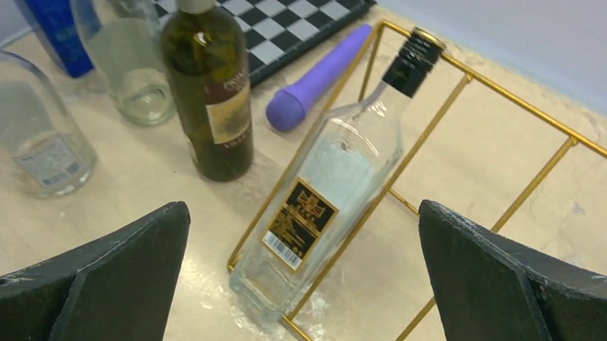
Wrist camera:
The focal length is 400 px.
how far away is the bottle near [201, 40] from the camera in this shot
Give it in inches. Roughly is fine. Close to 12 inches.
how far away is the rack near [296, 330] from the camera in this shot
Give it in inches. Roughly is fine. Close to 15 inches.
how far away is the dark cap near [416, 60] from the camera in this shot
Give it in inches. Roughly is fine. Close to 11 inches.
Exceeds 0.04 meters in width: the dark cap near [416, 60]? No
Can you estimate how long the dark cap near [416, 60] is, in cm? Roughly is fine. Roughly 4 centimeters.
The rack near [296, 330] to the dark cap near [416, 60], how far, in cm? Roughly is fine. About 27 centimeters apart.
